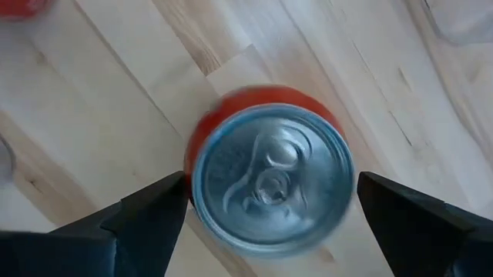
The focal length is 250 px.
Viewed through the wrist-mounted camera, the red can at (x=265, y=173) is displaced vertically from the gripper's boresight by 0.010 m up.
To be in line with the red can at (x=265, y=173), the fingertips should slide 0.004 m left.
